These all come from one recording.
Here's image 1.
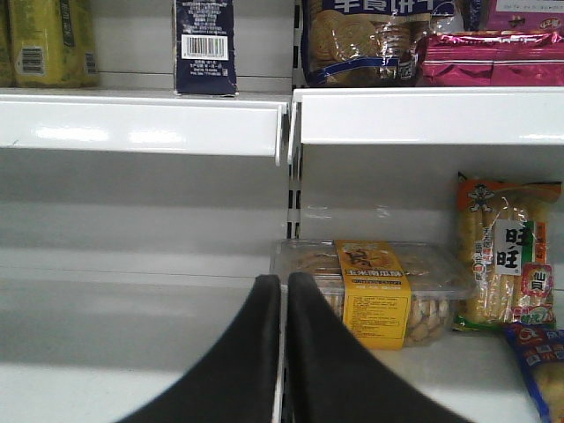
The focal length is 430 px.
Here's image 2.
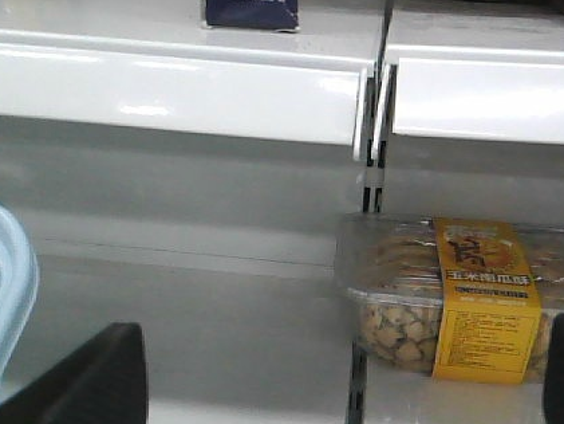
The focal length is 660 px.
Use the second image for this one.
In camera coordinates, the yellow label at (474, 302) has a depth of 19.6 in.
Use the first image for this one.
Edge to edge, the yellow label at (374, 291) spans 2.9 in.
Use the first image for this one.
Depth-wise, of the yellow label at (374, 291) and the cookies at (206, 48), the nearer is the cookies.
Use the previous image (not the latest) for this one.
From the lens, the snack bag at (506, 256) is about 21.8 in away.
